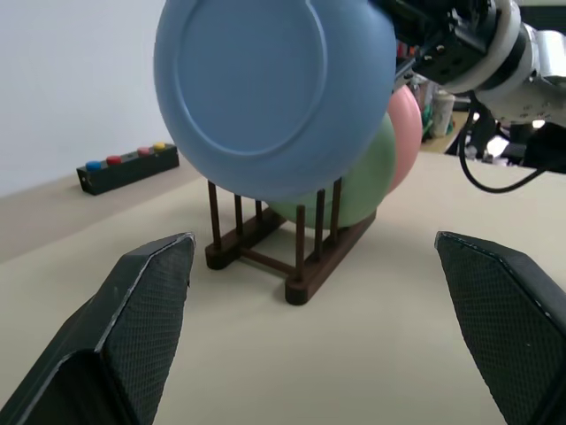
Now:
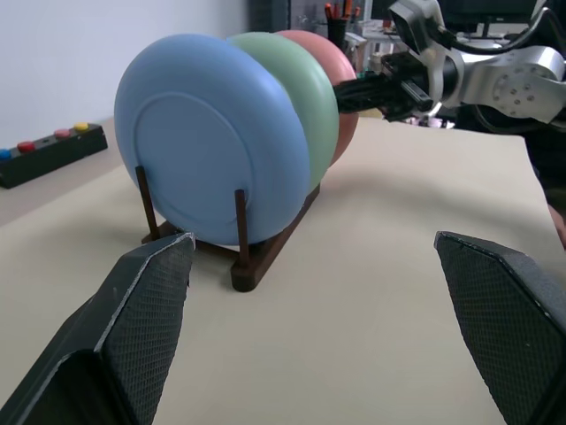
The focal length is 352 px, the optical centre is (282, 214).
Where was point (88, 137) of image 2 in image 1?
[164, 156]
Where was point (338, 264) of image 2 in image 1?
[390, 289]
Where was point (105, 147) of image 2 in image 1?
[177, 165]
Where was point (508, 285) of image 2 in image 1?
on the gripper
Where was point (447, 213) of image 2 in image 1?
hidden
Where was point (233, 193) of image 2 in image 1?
[295, 209]
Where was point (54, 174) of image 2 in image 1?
[132, 186]
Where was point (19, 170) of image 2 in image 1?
[105, 179]
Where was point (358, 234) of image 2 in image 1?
[412, 262]
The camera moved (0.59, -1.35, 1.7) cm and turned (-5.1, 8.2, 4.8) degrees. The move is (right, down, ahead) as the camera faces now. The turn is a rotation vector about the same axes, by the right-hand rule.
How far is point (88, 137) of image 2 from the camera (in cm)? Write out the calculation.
Match in image 1: (164, 156)
Lens distortion: small
Corrected for the turn = (164, 156) rotated by (5.1, -8.2, -4.8) degrees = (96, 132)
Disparity in x = 96 - 88 = 8 px, too small to triangulate
Estimated depth ~ 56.5 cm
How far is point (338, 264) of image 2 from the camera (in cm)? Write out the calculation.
Match in image 1: (390, 289)
Lens distortion: small
Corrected for the turn = (390, 289) rotated by (5.1, -8.2, -4.8) degrees = (340, 248)
Disparity in y = 248 - 264 = -16 px
Pixels from centre = 248 - 214 = 34 px
Depth = (focal length * move down - pixels from centre * move ahead) / disparity = (352 * (-1.35) - 34 * 1.7) / (-16) = (-475.2 - 57.8) / (-16) = -533 / (-16) = 33.3 cm
